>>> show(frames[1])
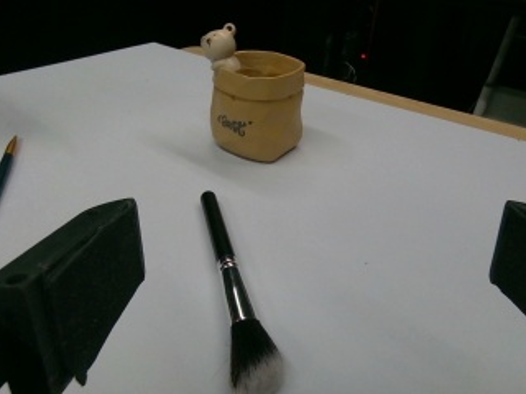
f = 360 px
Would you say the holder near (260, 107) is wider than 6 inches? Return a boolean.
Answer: False
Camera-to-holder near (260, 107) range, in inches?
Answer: 11.2
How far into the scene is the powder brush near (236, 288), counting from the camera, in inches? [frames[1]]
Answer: 7.5
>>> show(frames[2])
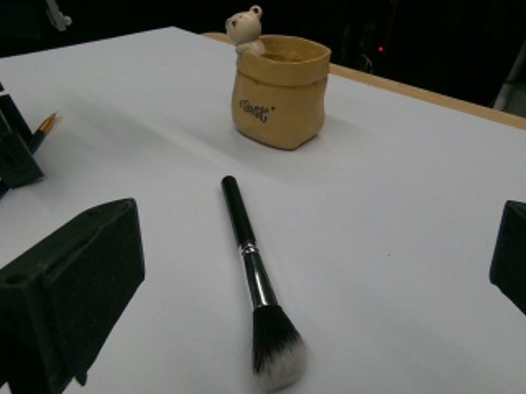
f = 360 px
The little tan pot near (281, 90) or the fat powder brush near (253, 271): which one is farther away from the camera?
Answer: little tan pot
